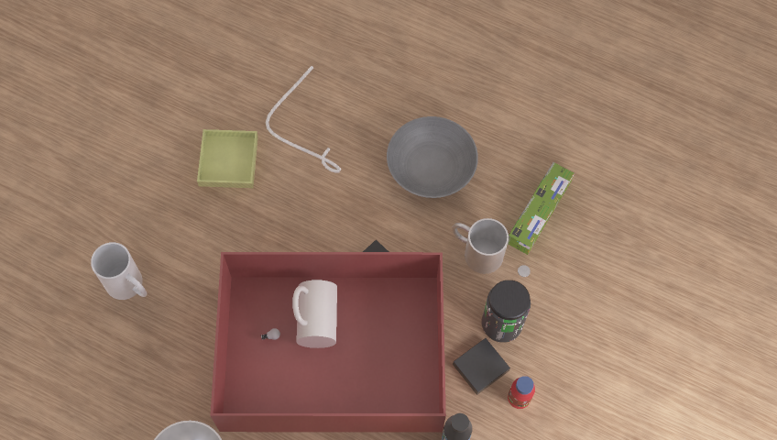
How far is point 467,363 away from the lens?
1.997 metres

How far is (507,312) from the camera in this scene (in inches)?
75.34

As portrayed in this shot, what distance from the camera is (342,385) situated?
6.552 ft

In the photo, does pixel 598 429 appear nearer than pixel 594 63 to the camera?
Yes

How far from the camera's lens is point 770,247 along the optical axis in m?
2.118

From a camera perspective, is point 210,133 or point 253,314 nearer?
point 253,314

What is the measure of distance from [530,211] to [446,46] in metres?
0.427

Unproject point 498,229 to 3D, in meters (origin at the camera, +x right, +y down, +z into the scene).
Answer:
(0.207, 0.018, 2.053)

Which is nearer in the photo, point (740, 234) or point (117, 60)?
point (740, 234)

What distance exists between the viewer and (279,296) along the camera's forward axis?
2066 millimetres

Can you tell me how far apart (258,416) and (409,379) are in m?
0.298

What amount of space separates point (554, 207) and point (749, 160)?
417 mm

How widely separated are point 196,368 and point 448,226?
0.550 meters

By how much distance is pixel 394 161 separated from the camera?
2157 millimetres

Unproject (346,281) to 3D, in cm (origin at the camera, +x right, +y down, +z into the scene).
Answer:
(-7.9, 11.8, 207.9)

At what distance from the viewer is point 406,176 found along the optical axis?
7.093ft

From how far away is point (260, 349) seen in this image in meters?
2.023

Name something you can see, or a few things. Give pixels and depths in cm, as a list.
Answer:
- mug (112, 266): 207.1 cm
